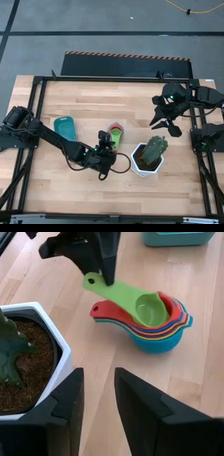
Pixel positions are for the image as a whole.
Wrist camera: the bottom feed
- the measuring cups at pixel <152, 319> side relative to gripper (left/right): Right
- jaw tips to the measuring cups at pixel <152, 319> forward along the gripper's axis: 7.2 in
